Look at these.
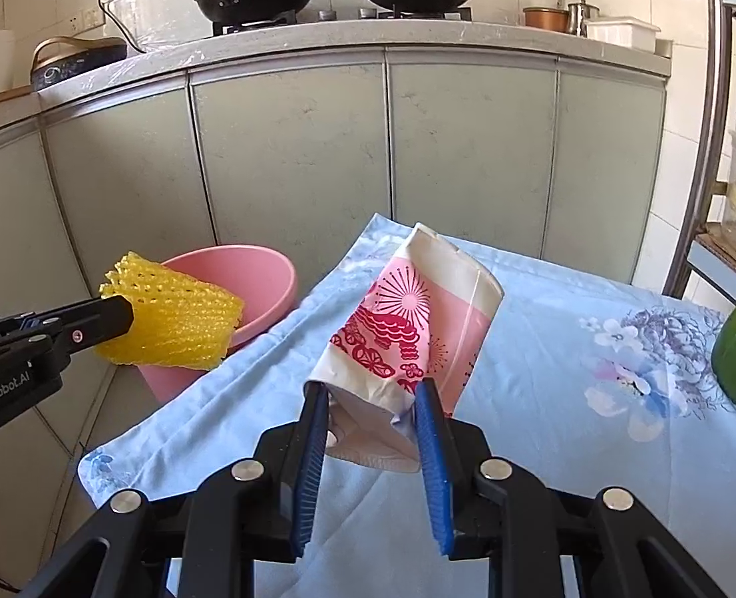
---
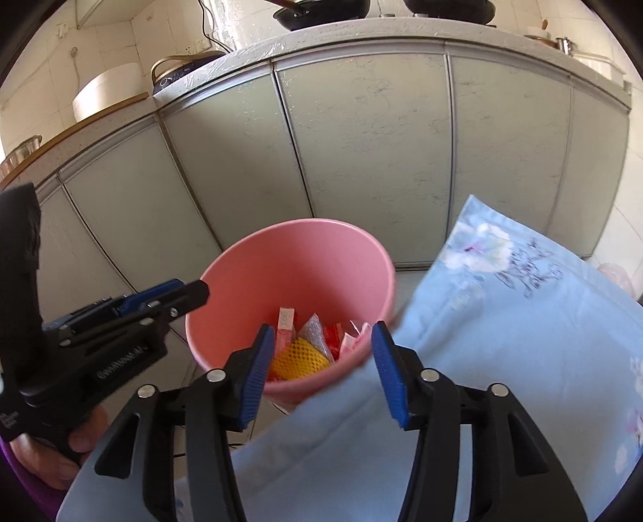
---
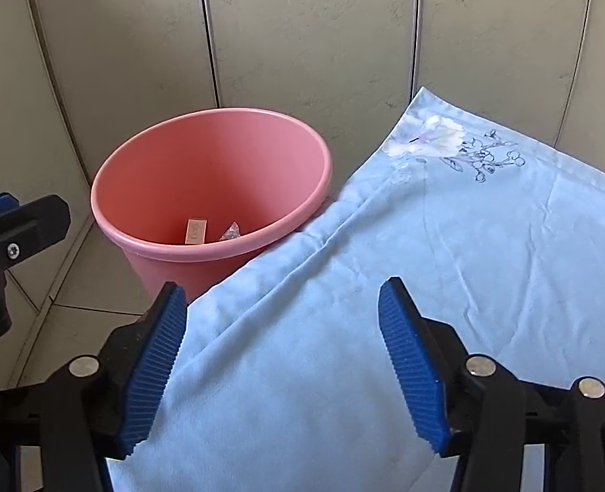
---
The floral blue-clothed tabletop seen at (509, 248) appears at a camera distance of 286 millimetres.
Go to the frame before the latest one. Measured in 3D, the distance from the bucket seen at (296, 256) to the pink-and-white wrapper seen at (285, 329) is 108 millimetres.
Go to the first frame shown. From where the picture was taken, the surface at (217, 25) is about 803 millimetres away.
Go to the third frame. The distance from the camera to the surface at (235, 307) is 253 millimetres.
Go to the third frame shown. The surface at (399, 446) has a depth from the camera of 194 millimetres.
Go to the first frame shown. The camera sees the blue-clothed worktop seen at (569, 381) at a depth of 307 millimetres.
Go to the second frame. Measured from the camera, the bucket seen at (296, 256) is 347 millimetres away.
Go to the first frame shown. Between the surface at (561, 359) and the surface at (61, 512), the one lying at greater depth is the surface at (61, 512).
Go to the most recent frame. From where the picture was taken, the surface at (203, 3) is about 623 millimetres away.
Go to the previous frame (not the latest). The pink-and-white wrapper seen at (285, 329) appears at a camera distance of 354 millimetres.
